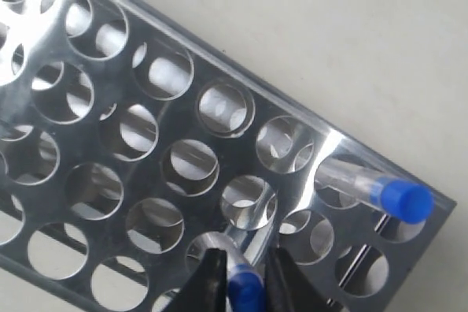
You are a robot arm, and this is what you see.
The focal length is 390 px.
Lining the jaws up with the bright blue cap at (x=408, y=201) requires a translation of 0.047 m right and 0.025 m up.
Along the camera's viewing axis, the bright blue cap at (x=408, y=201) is 0.114 m out.
